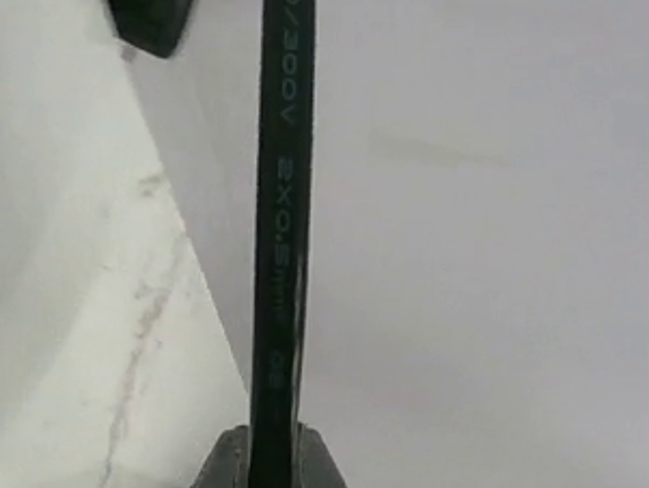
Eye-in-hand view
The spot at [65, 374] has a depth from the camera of 16.7 cm.
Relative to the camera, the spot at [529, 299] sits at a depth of 25.0 cm.
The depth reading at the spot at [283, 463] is 11.3 cm.
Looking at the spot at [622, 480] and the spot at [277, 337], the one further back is the spot at [622, 480].
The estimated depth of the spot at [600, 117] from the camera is 18.7 cm.
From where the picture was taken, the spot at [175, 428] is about 24.8 cm away.
